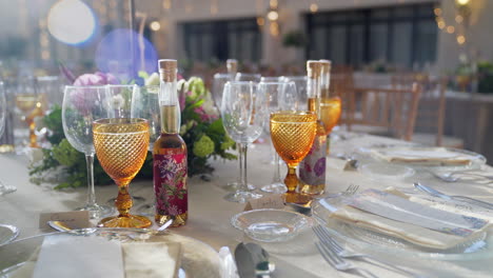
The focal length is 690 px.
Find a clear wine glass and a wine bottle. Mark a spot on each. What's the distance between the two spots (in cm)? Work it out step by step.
Clear wine glass: at (82, 134), depth ≈ 114.3 cm
Wine bottle: at (170, 153), depth ≈ 106.5 cm
Gap across the image ≈ 15.5 cm
Depth gap = 114.3 − 106.5 = 7.8 cm
Straight-line distance = √(gap across the image² + depth gap²) = √(15.5² + 7.8²) = 17.4 cm
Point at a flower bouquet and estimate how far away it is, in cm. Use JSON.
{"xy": [192, 133], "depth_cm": 134.5}
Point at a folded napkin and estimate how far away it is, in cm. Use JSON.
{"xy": [410, 219], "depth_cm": 103.2}
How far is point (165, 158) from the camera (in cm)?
106.5
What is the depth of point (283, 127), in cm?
118.7
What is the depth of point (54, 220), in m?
1.071
